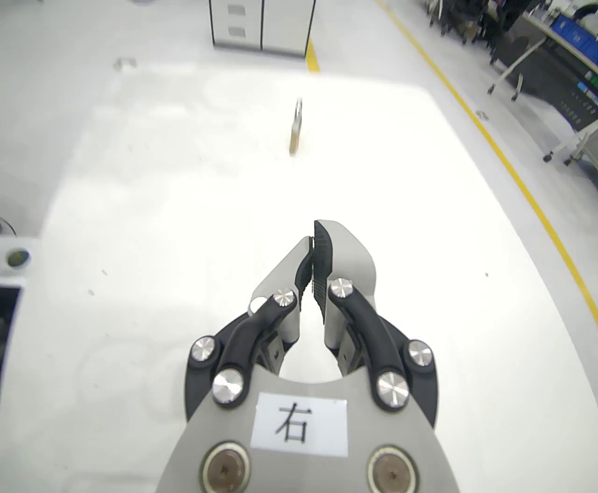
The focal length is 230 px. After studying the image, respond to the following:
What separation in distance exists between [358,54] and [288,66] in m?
0.84

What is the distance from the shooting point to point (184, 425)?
0.528ft

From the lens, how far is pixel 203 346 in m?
0.07

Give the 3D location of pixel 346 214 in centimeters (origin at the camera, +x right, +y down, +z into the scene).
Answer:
(5.6, -2.8, 27.8)

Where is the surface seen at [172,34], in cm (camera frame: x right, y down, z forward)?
(-117.0, -183.0, 185.7)

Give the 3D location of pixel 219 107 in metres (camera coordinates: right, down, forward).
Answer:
(-0.135, -0.215, 0.361)

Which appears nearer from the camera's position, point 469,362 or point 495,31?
point 469,362

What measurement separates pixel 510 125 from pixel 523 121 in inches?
9.54

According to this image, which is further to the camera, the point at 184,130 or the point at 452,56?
the point at 452,56

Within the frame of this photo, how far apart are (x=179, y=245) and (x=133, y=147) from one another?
7.20 inches

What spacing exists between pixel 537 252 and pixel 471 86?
6.165 feet

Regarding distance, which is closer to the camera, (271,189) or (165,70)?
(271,189)

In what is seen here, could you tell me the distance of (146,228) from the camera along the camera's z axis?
0.788ft

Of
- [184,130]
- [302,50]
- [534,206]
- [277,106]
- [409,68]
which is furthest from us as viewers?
[409,68]

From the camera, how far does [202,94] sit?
0.38 metres

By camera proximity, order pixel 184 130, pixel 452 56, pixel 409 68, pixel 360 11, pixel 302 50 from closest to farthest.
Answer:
pixel 184 130 → pixel 302 50 → pixel 409 68 → pixel 452 56 → pixel 360 11

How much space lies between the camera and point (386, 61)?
6.914ft

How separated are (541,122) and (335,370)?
3.11 metres

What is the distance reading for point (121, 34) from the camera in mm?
1802

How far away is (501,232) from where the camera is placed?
11.57 inches

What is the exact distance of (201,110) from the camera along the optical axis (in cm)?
35.2

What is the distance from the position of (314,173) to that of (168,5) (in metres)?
3.49

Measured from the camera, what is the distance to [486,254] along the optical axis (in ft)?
0.89
